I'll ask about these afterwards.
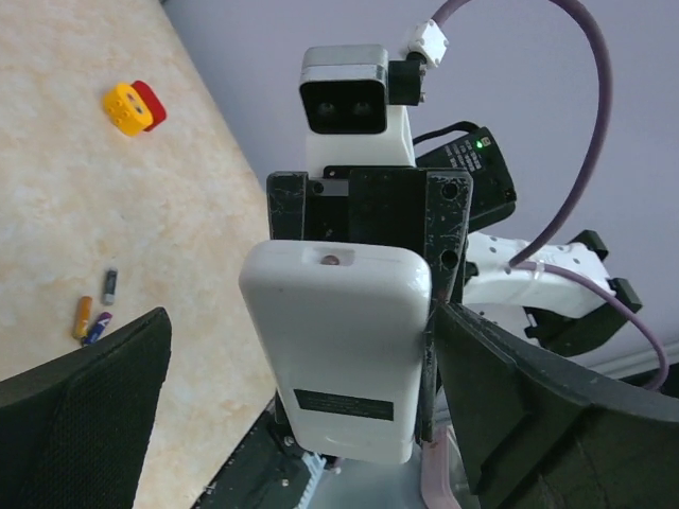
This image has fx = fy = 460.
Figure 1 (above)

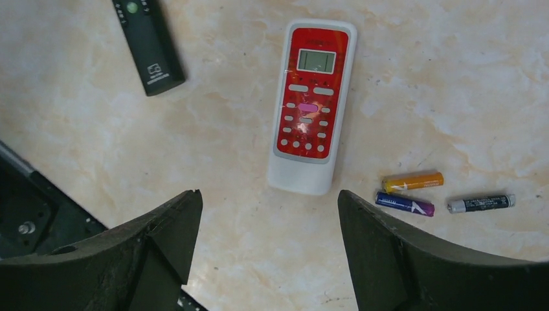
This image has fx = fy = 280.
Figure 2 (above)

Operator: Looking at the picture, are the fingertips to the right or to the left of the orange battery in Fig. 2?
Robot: Left
